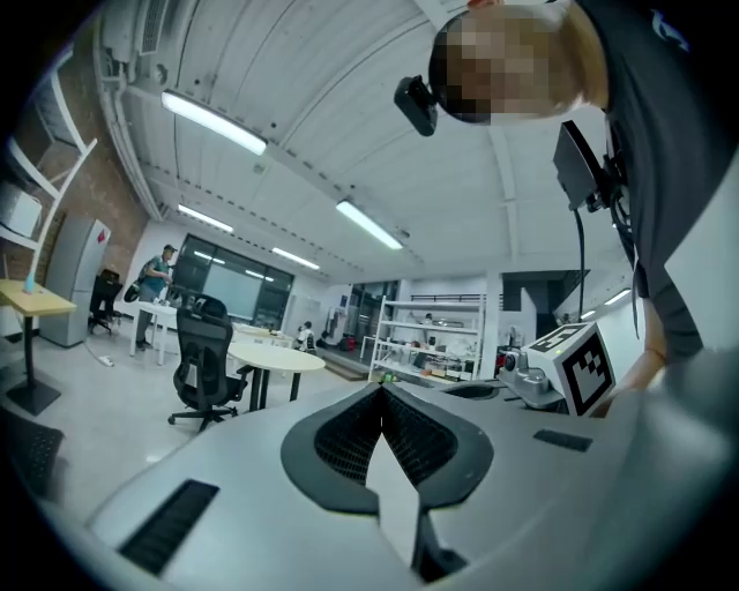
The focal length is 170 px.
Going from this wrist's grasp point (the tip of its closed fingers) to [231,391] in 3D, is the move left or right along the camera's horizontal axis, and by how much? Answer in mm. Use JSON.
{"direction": "left", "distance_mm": 1129}

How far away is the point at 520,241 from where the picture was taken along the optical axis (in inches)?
90.18

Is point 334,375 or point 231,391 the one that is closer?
point 231,391

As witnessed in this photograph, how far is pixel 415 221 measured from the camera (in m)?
2.56

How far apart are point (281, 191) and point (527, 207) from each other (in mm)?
3446

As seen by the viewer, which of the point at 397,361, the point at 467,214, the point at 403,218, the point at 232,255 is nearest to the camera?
the point at 467,214

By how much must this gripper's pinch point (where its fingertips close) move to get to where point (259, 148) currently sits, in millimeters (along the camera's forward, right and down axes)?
(1056, -1070, -1430)

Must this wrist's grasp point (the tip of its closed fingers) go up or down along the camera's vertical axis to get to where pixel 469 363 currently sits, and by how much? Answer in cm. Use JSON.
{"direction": "down", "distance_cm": 100.3}

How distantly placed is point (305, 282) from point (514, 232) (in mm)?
5342

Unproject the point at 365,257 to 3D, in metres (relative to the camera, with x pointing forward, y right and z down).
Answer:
(4.236, -0.184, -0.923)

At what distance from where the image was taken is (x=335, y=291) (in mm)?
5990

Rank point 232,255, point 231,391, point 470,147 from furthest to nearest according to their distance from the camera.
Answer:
point 232,255 > point 470,147 > point 231,391

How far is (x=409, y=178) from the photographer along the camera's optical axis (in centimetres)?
179.5

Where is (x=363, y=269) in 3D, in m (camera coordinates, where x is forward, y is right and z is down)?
(5.054, -0.286, -0.757)

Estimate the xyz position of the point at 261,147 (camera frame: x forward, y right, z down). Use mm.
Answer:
(1158, -1031, -1375)

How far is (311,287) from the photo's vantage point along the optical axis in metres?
5.47

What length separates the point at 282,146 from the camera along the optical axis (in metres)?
1.49

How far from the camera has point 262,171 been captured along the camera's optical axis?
187.1 cm

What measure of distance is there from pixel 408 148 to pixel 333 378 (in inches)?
157.95

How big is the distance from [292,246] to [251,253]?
61.65 inches

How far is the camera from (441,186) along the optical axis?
1798 millimetres

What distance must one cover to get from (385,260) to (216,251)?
461.4cm

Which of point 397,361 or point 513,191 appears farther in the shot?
point 397,361

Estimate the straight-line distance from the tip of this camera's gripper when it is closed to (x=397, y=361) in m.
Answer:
3.55

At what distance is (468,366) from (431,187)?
8.495ft

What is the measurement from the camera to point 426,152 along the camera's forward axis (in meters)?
1.42

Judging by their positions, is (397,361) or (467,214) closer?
(467,214)
